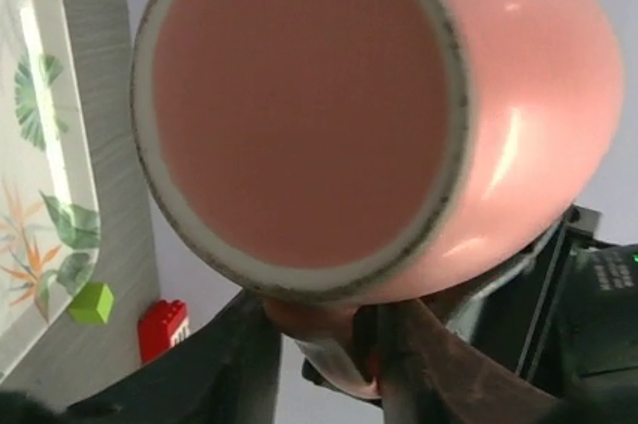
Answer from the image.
the pink mug lateral offset from jaws (centimetres; count right as positive):
0.8
the small green cube left or right of hand:
left
the small green cube camera distance (centimetres):
51.1
